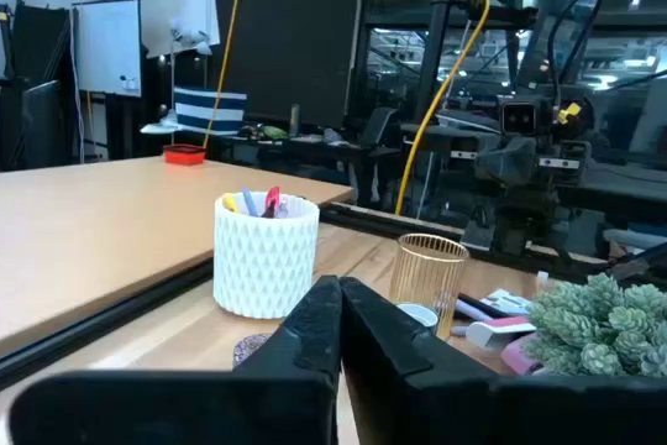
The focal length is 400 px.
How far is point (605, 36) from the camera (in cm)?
272.8
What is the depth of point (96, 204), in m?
0.826
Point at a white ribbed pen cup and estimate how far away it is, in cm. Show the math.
Location: (264, 247)
Opposite edges: (214, 253), (314, 258)
Span in the image = sqrt((314 - 214)**2 + (258 - 253)**2) = 100 px
Real span ~ 11.3 cm
Distance = focal length * real span / span in the image = 400 * 11.3 / 100 = 45.2 cm
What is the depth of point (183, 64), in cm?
256.9
